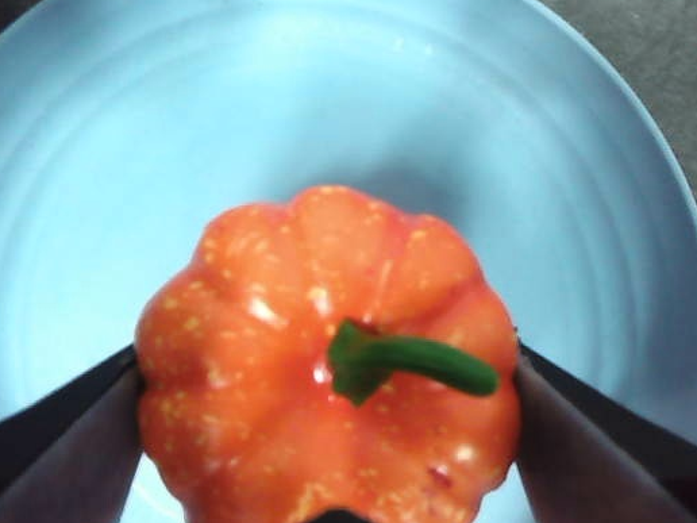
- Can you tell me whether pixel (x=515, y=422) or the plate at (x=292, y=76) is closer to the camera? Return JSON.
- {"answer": "pixel (x=515, y=422)"}
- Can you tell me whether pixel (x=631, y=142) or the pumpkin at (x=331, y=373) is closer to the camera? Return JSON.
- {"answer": "pumpkin at (x=331, y=373)"}
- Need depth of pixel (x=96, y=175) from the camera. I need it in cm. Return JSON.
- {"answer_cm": 16.6}
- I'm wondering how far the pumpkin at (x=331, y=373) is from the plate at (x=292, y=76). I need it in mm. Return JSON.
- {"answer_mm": 96}
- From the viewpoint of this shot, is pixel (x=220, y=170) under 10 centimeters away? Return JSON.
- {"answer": false}
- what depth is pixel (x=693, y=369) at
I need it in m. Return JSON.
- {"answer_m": 0.149}
